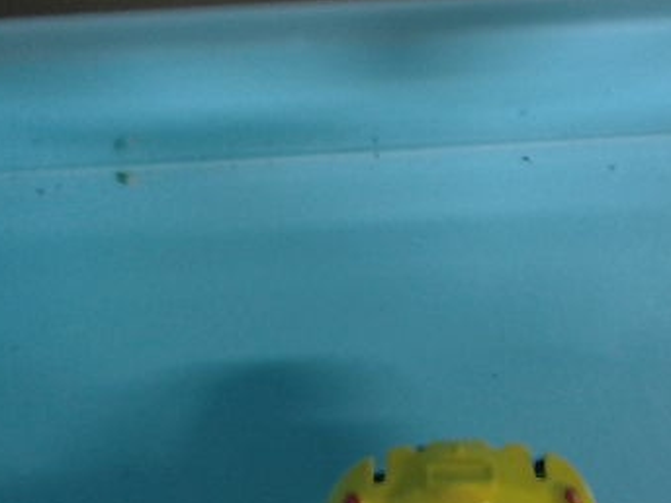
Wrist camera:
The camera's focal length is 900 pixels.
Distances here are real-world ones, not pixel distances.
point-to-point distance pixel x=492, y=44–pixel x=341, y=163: 9 cm
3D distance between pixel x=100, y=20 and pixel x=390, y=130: 7 cm
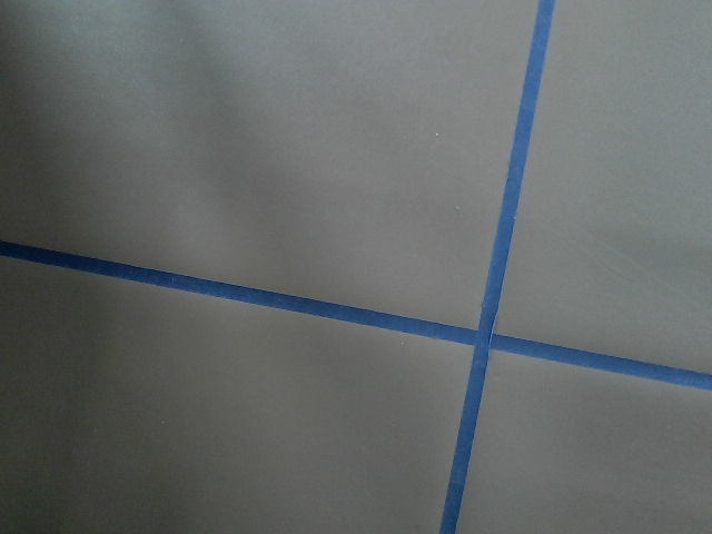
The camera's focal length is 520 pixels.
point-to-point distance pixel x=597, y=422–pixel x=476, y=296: 11 cm
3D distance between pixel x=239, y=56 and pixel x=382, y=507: 31 cm
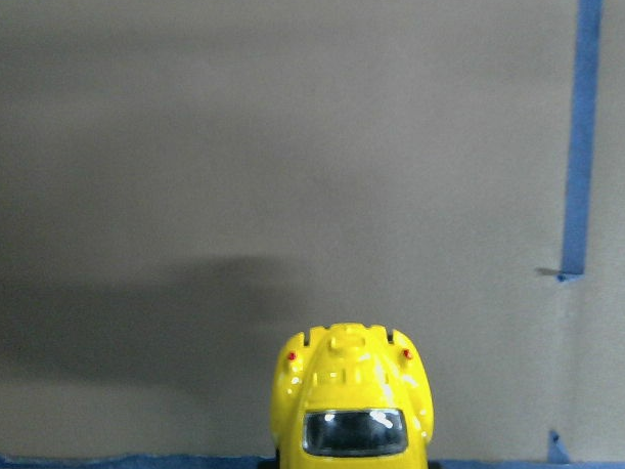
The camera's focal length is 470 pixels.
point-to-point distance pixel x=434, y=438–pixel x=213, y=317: 11 cm
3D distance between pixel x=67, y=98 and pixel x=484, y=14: 18 cm
